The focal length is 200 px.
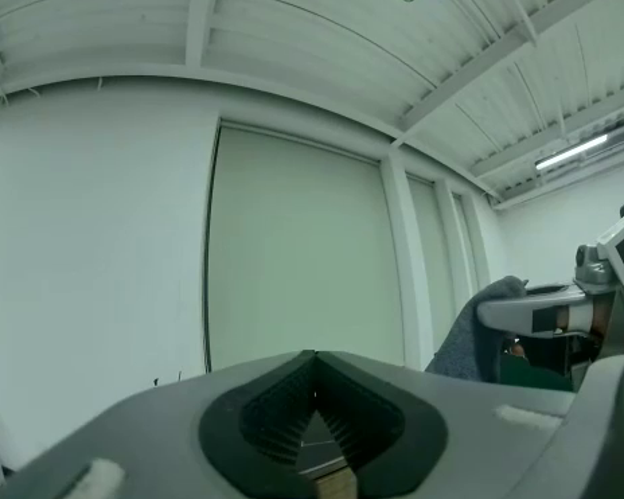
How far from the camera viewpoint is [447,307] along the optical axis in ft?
6.246

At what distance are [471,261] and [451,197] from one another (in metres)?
0.957

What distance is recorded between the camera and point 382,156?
179.5 cm

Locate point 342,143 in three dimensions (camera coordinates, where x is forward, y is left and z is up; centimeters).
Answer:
(160.4, -26.0, 90.6)

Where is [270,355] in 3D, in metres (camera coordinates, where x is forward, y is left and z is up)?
(1.099, 0.241, -0.630)

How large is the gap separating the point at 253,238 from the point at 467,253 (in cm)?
270.2

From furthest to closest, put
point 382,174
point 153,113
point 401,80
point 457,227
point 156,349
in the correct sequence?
1. point 457,227
2. point 382,174
3. point 401,80
4. point 153,113
5. point 156,349

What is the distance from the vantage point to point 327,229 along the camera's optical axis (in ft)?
4.735

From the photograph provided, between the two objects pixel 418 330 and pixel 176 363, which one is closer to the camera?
pixel 176 363

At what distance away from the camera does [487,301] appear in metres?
0.153

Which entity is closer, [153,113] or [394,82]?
[153,113]

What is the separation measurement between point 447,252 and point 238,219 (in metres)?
2.221

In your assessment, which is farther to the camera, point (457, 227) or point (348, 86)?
point (457, 227)

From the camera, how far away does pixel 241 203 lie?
1.216 m

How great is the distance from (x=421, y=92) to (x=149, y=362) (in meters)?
2.562

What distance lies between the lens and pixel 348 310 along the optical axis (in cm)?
138.3

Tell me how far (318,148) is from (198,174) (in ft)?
3.269

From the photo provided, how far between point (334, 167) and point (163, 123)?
4.136ft

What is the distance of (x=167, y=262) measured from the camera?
2.682ft

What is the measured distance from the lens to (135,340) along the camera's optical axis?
67.1 cm

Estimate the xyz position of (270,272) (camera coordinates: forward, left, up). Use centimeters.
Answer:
(120.8, 25.0, -13.9)

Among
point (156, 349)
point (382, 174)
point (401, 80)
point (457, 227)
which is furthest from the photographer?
point (457, 227)

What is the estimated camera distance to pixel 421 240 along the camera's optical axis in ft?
6.297
